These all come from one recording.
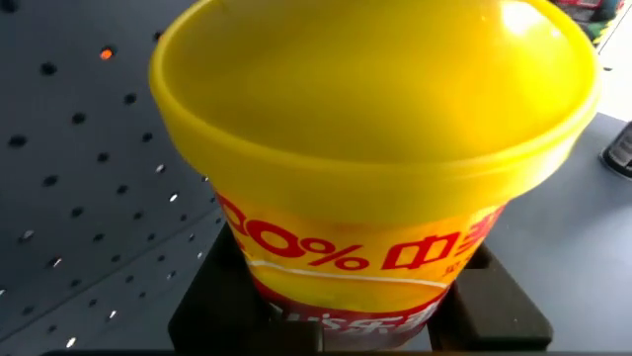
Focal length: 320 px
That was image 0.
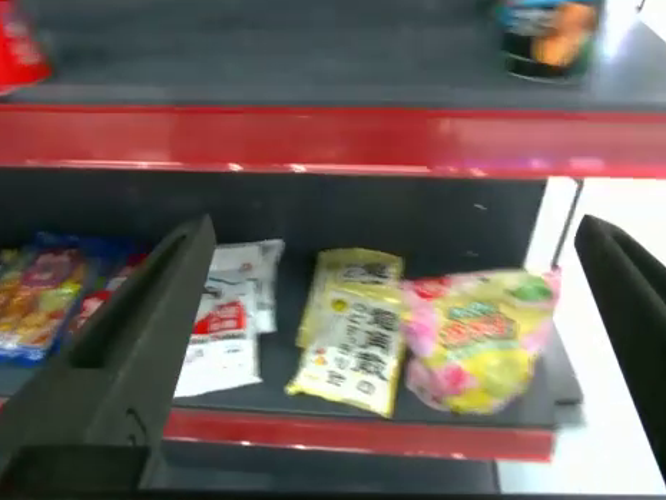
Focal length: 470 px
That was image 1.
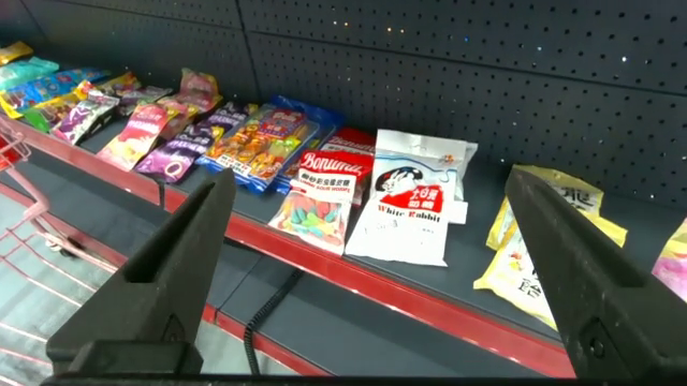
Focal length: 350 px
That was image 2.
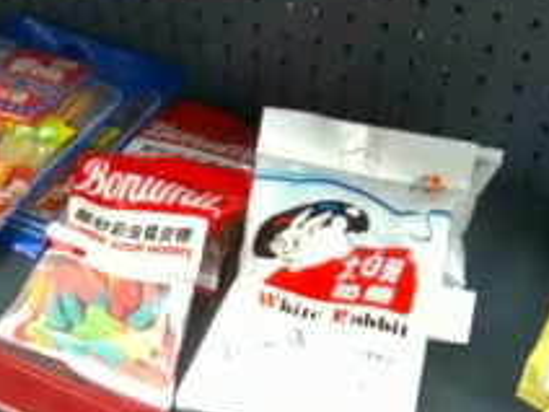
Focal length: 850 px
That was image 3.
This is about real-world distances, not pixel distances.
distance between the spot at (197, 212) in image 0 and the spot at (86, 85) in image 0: 11.8 cm.
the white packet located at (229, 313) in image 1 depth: 66.4 cm.
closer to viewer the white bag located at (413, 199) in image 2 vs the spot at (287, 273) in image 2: The white bag located at (413, 199) in image 2.
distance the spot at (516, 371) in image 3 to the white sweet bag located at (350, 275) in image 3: 11.5 cm.
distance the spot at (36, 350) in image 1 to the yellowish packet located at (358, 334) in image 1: 44.1 cm.
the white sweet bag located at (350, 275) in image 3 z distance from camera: 52.4 cm.
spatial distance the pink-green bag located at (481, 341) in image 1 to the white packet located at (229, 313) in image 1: 34.2 cm.
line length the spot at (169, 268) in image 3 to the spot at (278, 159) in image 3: 11.4 cm.
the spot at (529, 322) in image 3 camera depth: 55.8 cm.
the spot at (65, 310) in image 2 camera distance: 100.1 cm.
